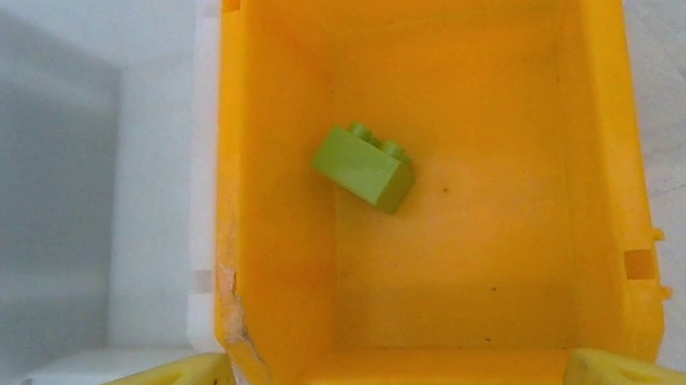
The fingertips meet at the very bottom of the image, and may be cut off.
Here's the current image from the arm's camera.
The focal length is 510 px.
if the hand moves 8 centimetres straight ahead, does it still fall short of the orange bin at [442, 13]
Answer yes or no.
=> yes
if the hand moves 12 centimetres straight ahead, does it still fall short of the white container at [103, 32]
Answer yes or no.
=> yes
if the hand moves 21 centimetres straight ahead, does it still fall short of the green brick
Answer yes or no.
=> no
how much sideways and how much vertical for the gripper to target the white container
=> left 13.4 centimetres; up 3.5 centimetres
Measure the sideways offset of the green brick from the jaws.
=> left 0.9 centimetres
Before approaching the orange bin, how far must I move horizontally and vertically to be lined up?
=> right 2.0 centimetres; up 4.4 centimetres
